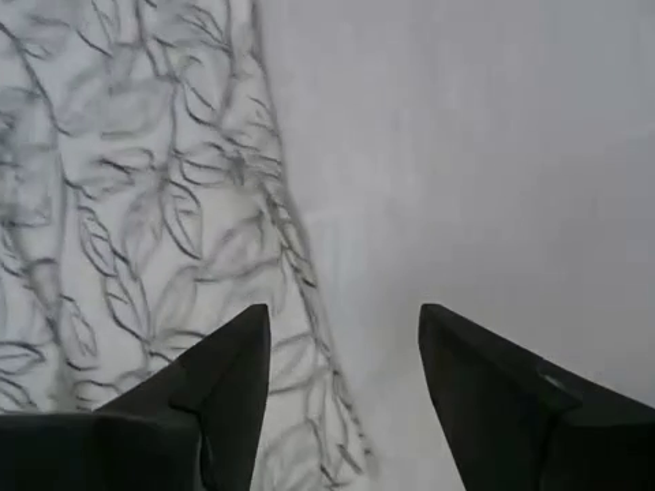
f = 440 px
[request] Which is farther away in this picture, the point at (x=298, y=273) or the point at (x=251, y=423)? Answer in a sentence.
[reply] When the point at (x=298, y=273) and the point at (x=251, y=423) are compared by camera distance, the farther is the point at (x=298, y=273).
[request] Distance of the point at (x=249, y=36) from the lens? No need to be exact. Answer in a sentence.
[reply] The camera is separated from the point at (x=249, y=36) by 24 cm.
[request] please estimate depth for the point at (x=616, y=40)
No need to be exact. Answer in a sentence.
[reply] In camera coordinates, the point at (x=616, y=40) has a depth of 22 cm.
[request] Camera-to-point at (x=190, y=48) range? No need to be exact. Answer in a sentence.
[reply] The camera sees the point at (x=190, y=48) at a depth of 25 cm.
[request] Give me the range from the camera to the point at (x=450, y=198). No need to be exact. Answer in a sentence.
[reply] The point at (x=450, y=198) lies at roughly 23 cm from the camera.
[request] Camera-to-point at (x=179, y=288) range? No need to be exact. Answer in a sentence.
[reply] The photo places the point at (x=179, y=288) at a depth of 25 cm.
